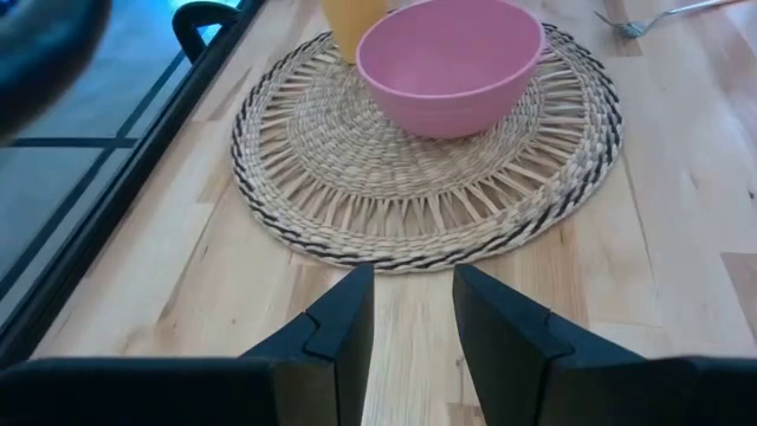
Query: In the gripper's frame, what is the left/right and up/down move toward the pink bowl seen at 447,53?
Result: 5.4 cm right, then 7.8 cm up
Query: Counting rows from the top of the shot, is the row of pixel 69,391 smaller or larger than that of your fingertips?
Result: larger
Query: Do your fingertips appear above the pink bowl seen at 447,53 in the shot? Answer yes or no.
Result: no
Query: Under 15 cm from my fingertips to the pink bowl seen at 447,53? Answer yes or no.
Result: no
